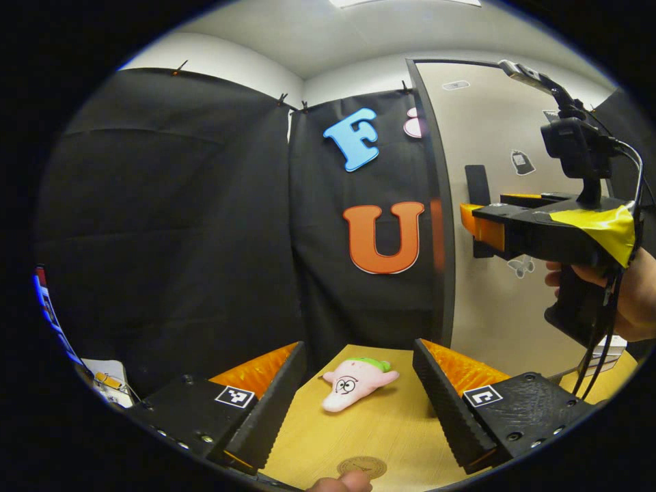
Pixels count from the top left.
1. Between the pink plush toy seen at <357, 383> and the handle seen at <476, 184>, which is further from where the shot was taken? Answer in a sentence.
Seen from the camera, of the handle seen at <476, 184> and the pink plush toy seen at <357, 383> the further one is the pink plush toy.
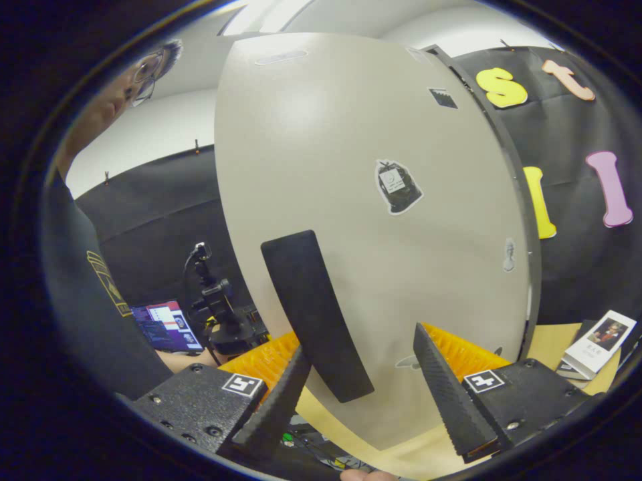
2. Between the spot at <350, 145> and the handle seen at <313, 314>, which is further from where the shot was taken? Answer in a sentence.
Seen from the camera, of the handle seen at <313, 314> and the spot at <350, 145> the further one is the spot at <350, 145>.
